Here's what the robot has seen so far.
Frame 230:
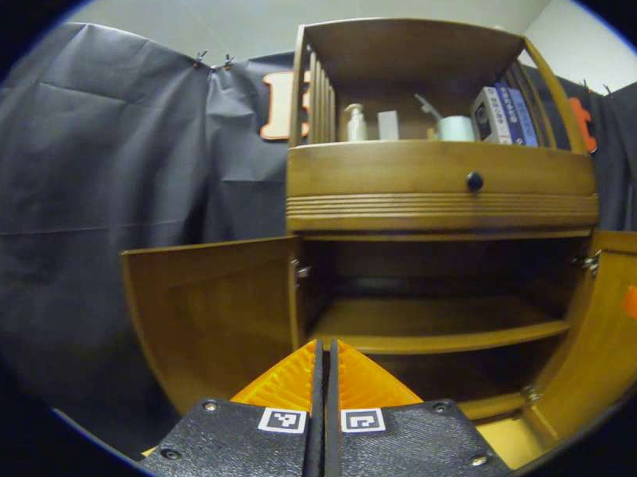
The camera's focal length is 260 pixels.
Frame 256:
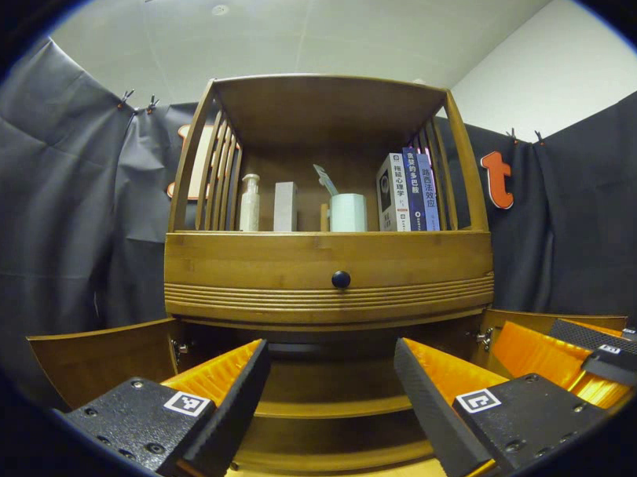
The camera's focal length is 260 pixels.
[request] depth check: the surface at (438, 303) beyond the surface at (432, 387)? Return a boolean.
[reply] true
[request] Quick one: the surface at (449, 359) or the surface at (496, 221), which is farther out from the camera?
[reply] I think the surface at (496, 221).
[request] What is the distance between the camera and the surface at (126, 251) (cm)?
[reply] 57.5 cm, roughly.
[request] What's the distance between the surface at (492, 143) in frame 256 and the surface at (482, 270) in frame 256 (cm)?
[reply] Roughly 66.9 cm.
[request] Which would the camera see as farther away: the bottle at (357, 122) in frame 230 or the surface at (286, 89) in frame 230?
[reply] Probably the surface at (286, 89) in frame 230.
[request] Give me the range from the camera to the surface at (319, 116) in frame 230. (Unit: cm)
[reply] Around 44.9 cm.
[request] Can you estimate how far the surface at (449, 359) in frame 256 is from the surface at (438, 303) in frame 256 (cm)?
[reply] Looks like 22.5 cm.
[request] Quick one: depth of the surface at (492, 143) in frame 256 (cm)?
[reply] Roughly 66.3 cm from the viewpoint.
